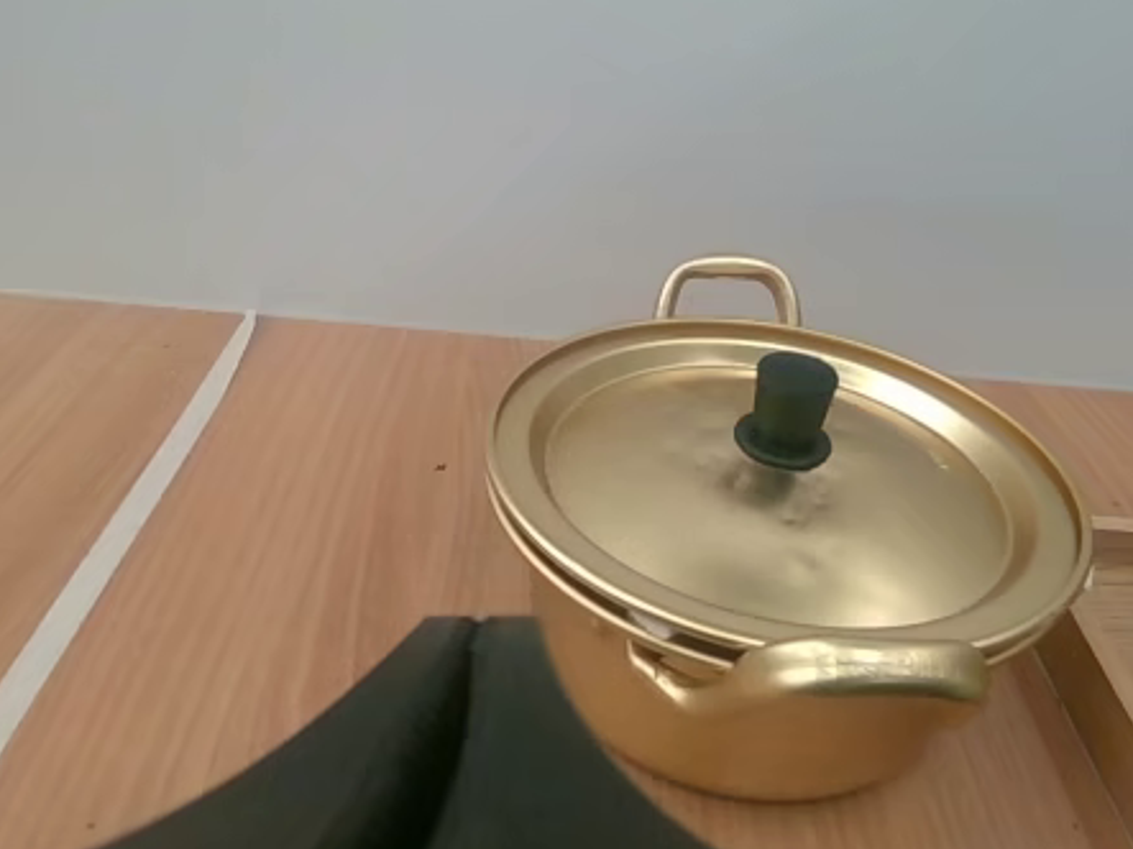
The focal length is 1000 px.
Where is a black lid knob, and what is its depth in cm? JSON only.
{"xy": [783, 436], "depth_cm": 27.5}
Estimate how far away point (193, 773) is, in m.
0.265
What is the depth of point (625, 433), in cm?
28.8
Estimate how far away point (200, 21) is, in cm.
42.5
